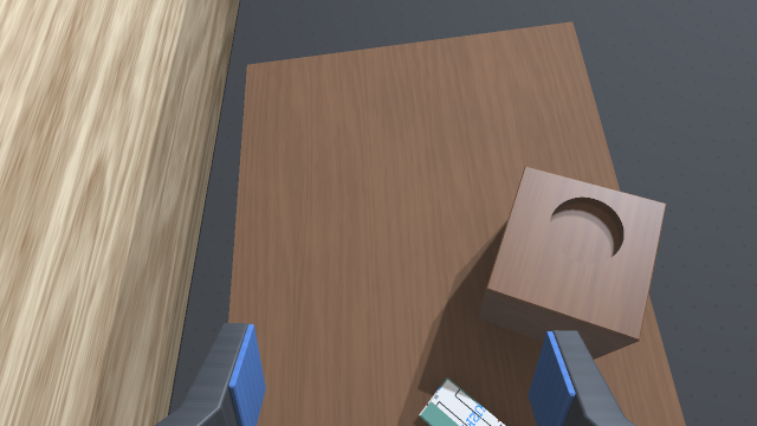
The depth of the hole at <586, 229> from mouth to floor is 0.6 centimetres.
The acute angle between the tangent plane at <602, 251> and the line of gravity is 90°.
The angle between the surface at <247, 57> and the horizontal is 0°.
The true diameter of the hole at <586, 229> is 3.0 centimetres.
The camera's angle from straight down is 24°.
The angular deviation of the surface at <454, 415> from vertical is 90°.
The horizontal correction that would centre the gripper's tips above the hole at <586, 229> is 9.5 centimetres.
